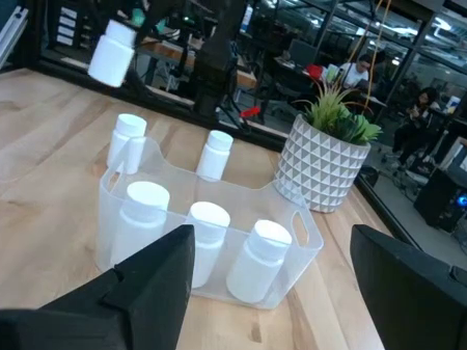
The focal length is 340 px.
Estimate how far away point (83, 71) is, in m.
0.704
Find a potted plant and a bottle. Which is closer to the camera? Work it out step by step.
Potted plant: pixel (326, 149), depth ≈ 51.0 cm
Bottle: pixel (256, 266), depth ≈ 29.2 cm
Comparison: 29.2 < 51.0
Answer: bottle
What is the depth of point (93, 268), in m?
0.292
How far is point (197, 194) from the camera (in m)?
0.419
